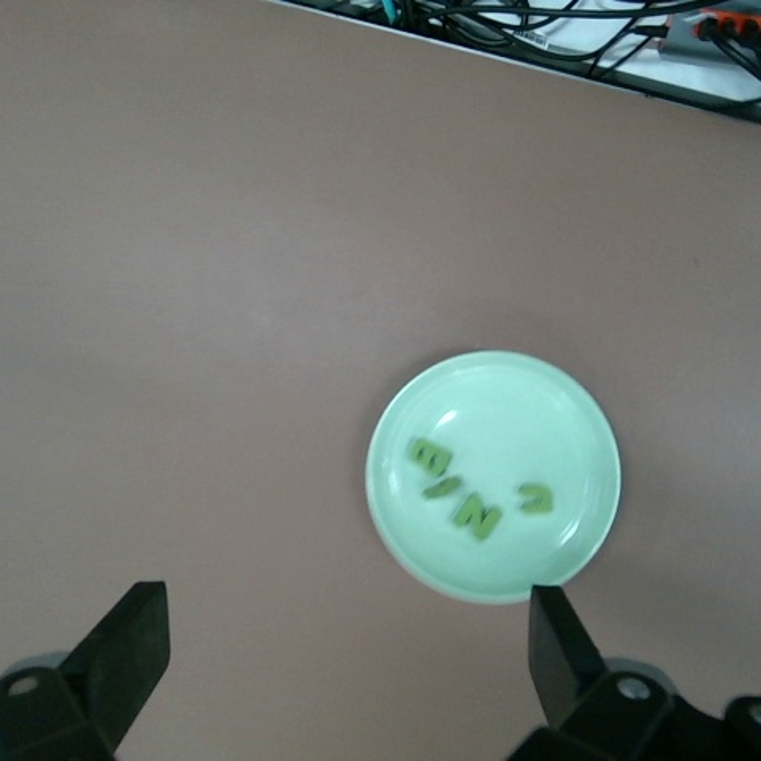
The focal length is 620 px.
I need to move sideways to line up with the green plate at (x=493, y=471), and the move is 9.8 centimeters to the right.
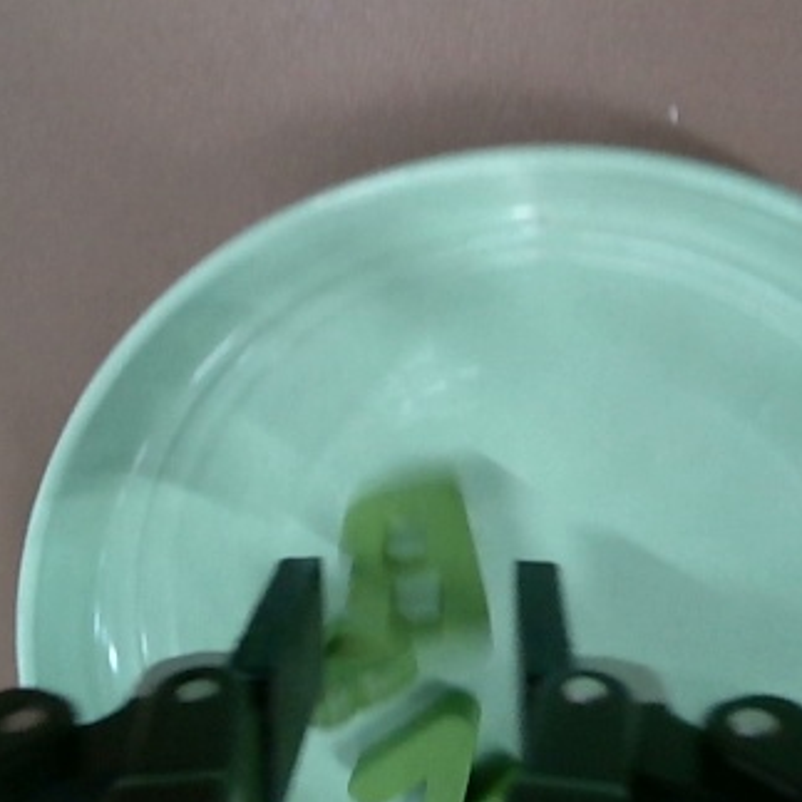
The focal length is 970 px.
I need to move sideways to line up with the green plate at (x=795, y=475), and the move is 7.0 centimeters to the right.
